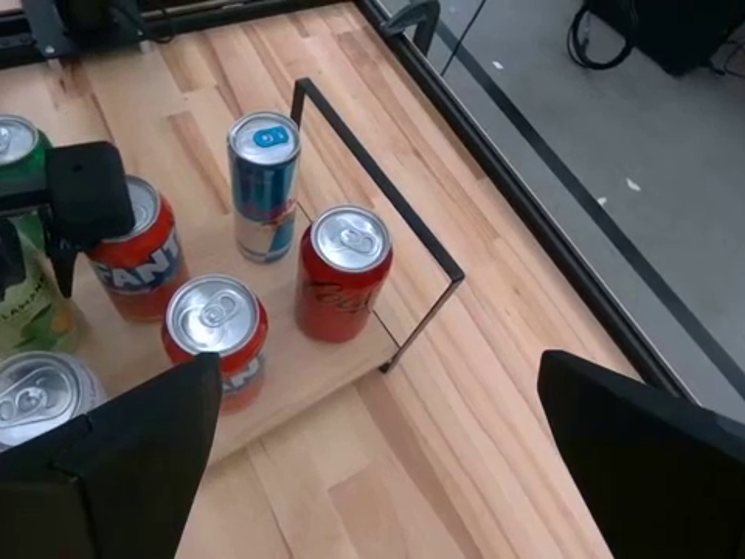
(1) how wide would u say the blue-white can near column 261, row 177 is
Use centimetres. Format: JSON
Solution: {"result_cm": 4.8}
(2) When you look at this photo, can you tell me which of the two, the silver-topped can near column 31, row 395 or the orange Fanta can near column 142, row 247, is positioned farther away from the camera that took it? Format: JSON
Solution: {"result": "orange Fanta can"}
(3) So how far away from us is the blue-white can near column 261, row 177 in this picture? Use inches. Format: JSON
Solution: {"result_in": 14.3}
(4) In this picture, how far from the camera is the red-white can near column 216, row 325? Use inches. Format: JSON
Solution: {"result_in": 11.9}
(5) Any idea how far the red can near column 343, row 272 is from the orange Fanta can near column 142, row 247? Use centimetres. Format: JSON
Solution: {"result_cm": 13.3}
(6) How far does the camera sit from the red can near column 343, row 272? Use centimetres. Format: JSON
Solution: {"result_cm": 33.2}
